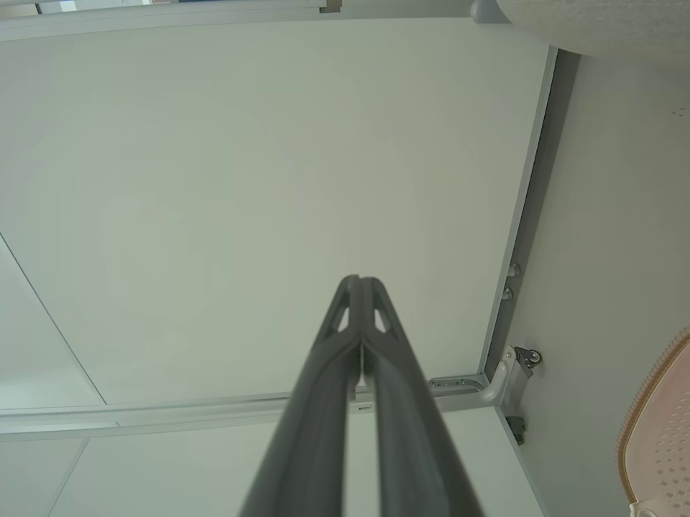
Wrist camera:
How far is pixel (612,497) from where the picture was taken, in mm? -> Estimated at 656 millimetres.
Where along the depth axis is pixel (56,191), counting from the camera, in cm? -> That's 72.2 centimetres.
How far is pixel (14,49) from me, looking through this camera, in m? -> That's 0.593 metres.
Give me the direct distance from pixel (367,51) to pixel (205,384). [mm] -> It comes to 969 millimetres.
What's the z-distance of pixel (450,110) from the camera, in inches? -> I'd estimate 27.1 inches.
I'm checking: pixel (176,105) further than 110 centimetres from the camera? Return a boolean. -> false
